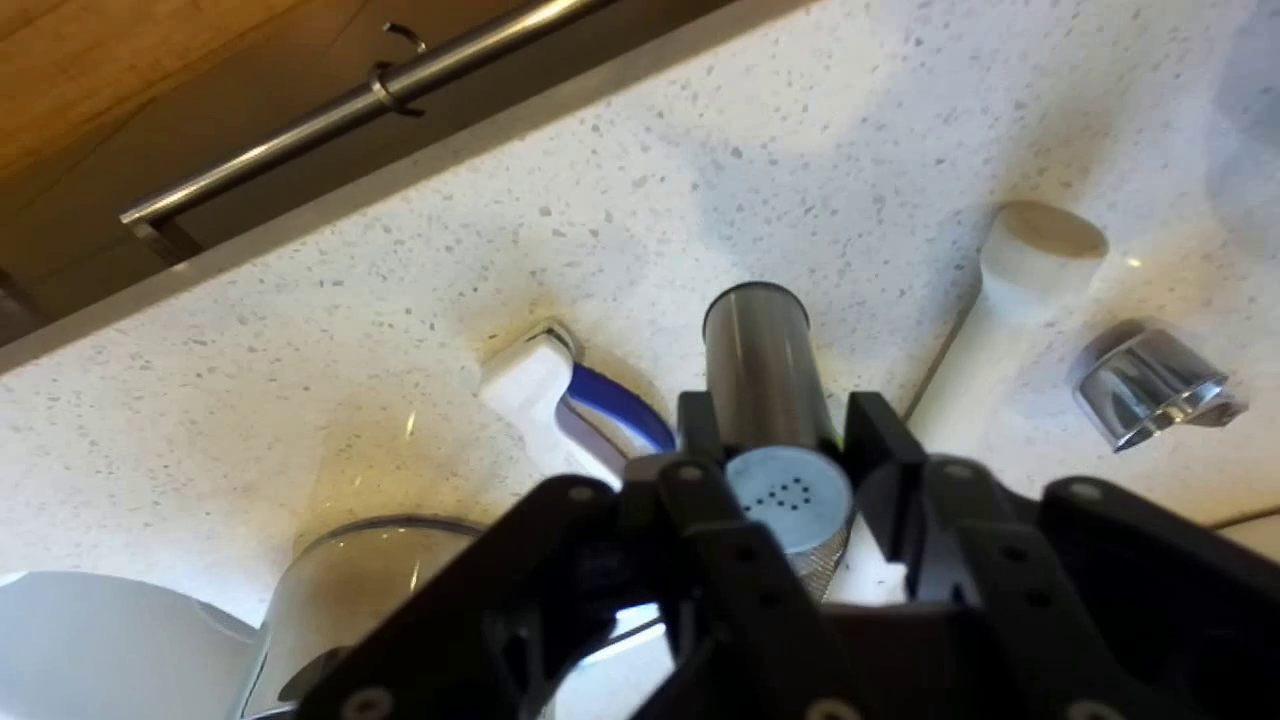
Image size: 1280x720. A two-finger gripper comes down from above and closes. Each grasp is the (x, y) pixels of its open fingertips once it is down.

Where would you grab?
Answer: [[1058, 410], [1227, 349]]

